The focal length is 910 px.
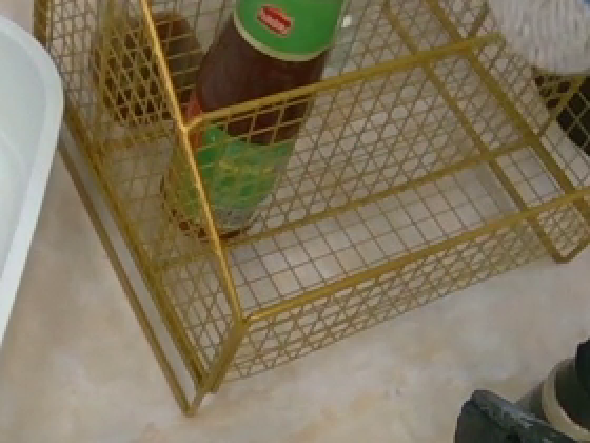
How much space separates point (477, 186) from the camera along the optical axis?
57.9 centimetres

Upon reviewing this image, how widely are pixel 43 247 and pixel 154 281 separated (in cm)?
7.8

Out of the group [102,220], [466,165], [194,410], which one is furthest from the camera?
[466,165]

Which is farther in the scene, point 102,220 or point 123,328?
point 102,220

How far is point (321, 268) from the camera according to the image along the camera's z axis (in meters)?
0.52

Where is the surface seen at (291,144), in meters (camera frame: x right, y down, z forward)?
(-0.003, -0.034, 0.414)

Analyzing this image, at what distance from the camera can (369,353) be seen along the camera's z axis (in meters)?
0.50

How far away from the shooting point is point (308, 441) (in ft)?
1.52

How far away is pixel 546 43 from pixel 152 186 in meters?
0.26

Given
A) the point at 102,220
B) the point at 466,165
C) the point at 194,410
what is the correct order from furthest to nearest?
the point at 466,165 → the point at 102,220 → the point at 194,410

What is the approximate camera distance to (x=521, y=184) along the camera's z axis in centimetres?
58.8

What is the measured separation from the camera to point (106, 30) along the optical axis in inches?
17.13

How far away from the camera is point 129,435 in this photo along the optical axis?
438mm

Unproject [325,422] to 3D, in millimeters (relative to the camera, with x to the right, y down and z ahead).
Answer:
(15, 105, 470)

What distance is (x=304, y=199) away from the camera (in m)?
0.54

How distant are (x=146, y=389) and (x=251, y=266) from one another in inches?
3.69

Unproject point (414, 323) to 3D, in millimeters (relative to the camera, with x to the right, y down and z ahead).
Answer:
(64, 58, 517)

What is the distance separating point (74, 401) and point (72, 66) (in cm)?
18.3

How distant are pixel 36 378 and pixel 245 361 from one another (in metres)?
0.11

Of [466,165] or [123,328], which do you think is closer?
[123,328]

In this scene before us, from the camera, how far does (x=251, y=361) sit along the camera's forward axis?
46.9cm

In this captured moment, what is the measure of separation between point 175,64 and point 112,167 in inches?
2.83
